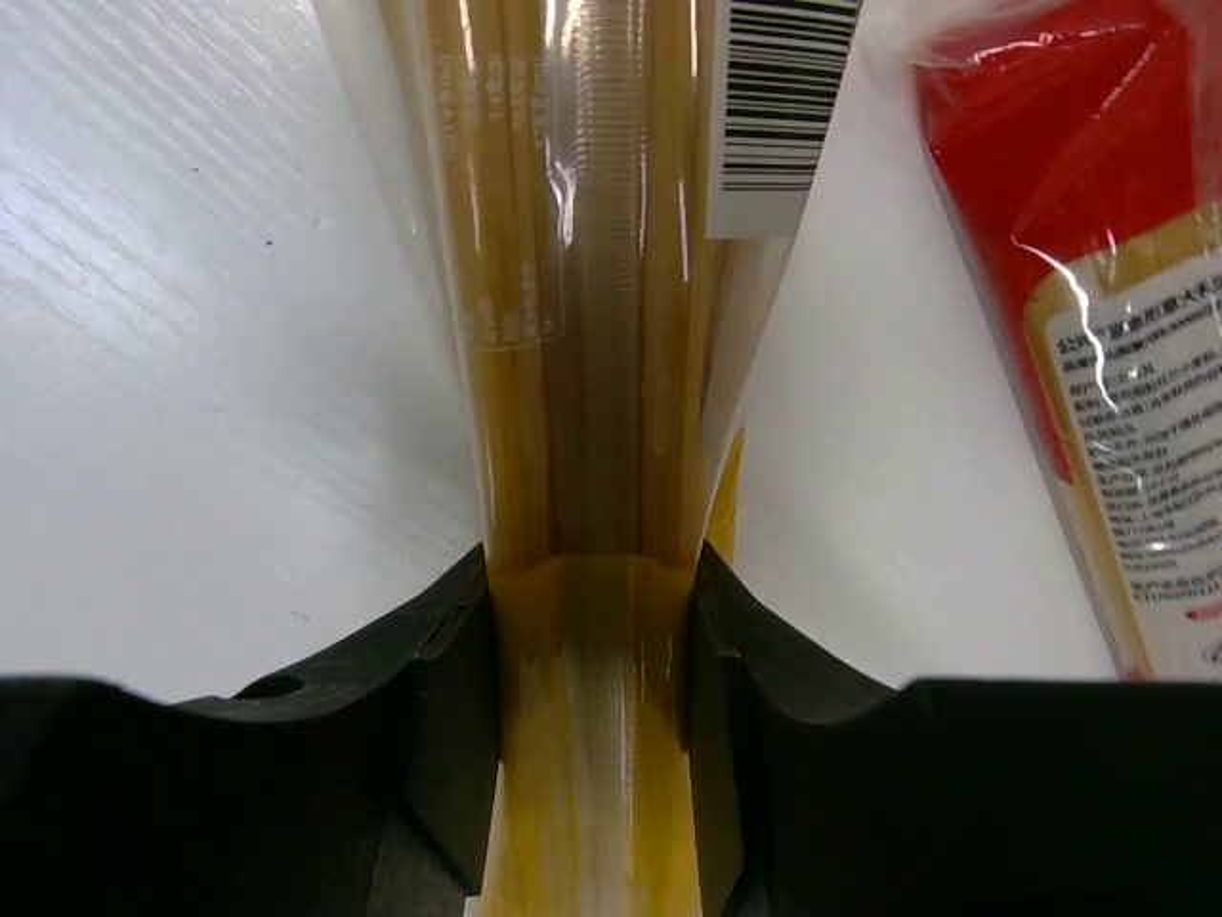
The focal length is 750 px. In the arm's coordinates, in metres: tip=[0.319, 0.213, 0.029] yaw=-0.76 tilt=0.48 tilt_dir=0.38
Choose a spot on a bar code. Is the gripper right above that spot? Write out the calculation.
Bar code: pixel (783, 48)
Going straight down, the gripper lands at: (598, 549)
Error right in the image ~ 0.023 m
Error up in the image ~ 0.087 m
Image right, in the arm's axes = (cos(yaw), sin(yaw)) = (cos(-0.76), sin(-0.76)) = (0.725, -0.689)
Image up, in the arm's axes = (-sin(yaw), cos(yaw)) = (0.689, 0.725)
Move = error right * image right + error up * image up = 0.023 * (0.725, -0.689) + 0.087 * (0.689, 0.725) = (0.077, 0.047) m
New position = tip + move = (0.319, 0.213) + (0.077, 0.047) = (0.396, 0.260) m
Distance to move = sqrt(0.077**2 + 0.047**2) = 0.090 m
Lined up (within 0.02 m)? 0.090 >= 0.02, so no
